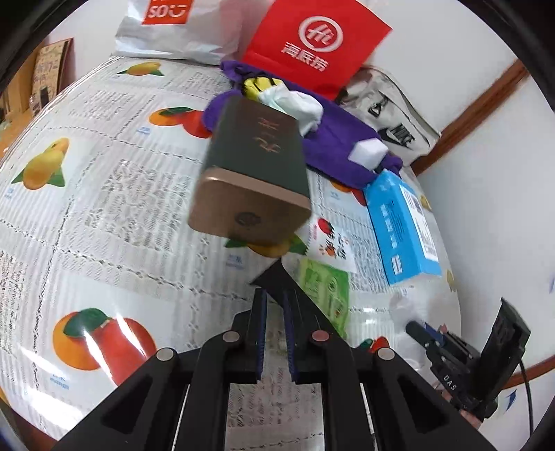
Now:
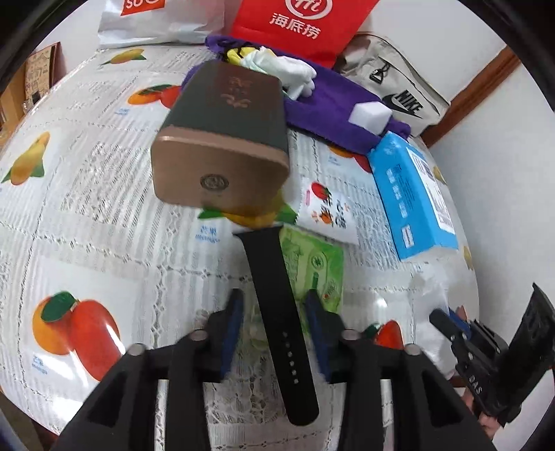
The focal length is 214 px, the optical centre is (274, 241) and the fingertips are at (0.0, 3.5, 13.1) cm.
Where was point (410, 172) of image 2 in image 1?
[402, 208]
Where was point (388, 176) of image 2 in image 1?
[382, 210]
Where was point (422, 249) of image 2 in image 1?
[409, 276]
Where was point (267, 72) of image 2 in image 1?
[285, 110]
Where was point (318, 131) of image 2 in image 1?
[324, 169]
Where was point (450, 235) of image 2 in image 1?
[434, 263]
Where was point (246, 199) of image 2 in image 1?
[271, 234]
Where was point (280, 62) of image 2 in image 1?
[296, 101]
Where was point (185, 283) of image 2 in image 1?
[216, 304]
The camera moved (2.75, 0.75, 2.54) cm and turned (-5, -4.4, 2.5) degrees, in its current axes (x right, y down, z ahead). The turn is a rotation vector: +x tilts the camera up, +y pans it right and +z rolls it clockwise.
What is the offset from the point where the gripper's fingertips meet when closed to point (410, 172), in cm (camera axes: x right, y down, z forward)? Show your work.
Same point in image 1: (402, 208)
Lens distortion: too large to triangulate
Depth by eye: about 19.6 cm
Right of the camera: about 15.4 cm
Down from the camera: about -7.8 cm
From the fingertips = (right, down, depth) - fingertips = (15.4, -7.8, 19.6) - (0.0, 3.5, 13.1) = (15.4, -11.3, 6.5) cm
Would the fingertips close on that exact spot? no
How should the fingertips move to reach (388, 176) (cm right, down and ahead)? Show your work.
Same point in image 1: (382, 210)
Lens distortion: too large to triangulate
Depth by eye: about 22.8 cm
Right of the camera: about 14.2 cm
Down from the camera: about -8.1 cm
From the fingertips = (right, down, depth) - fingertips = (14.2, -8.1, 22.8) - (0.0, 3.5, 13.1) = (14.2, -11.6, 9.7) cm
Would the fingertips close on that exact spot? no
